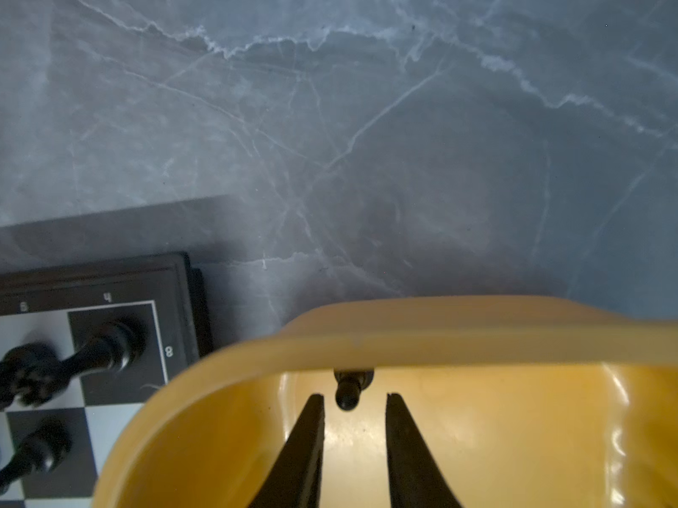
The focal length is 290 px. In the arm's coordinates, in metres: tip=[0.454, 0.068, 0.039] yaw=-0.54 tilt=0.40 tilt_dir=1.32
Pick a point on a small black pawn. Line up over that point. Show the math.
Small black pawn: pixel (110, 350)
Spot straight below the gripper: (350, 408)
Gap right in the image ~ -0.082 m
Gap up in the image ~ 0.018 m
Image right, in the arm's axes = (cos(yaw), sin(yaw)) = (cos(-0.54), sin(-0.54)) = (0.858, -0.514)
Image up, in the arm's axes = (-sin(yaw), cos(yaw)) = (0.514, 0.858)
Move = gap right * image right + gap up * image up = -0.082 * (0.858, -0.514) + 0.018 * (0.514, 0.858) = (-0.061, 0.058) m
Target = tip + move = (0.454, 0.068) + (-0.061, 0.058) = (0.393, 0.126) m
Length of the move = sqrt((-0.061)**2 + 0.058**2) = 0.084 m
Lined up already (within 0.02 m)? 0.084 >= 0.02, so no
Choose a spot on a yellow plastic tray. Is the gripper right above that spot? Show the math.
Yellow plastic tray: pixel (571, 404)
Spot straight below the gripper: (350, 408)
Gap right in the image ~ 0.079 m
Gap up in the image ~ -0.006 m
Image right, in the arm's axes = (cos(yaw), sin(yaw)) = (cos(-0.54), sin(-0.54)) = (0.858, -0.514)
Image up, in the arm's axes = (-sin(yaw), cos(yaw)) = (0.514, 0.858)
Move = gap right * image right + gap up * image up = 0.079 * (0.858, -0.514) + (-0.006) * (0.514, 0.858) = (0.065, -0.046) m
Target = tip + move = (0.454, 0.068) + (0.065, -0.046) = (0.519, 0.022) m
Length of the move = sqrt(0.065**2 + (-0.046)**2) = 0.080 m
Lined up (within 0.02 m)? 0.080 >= 0.02, so no
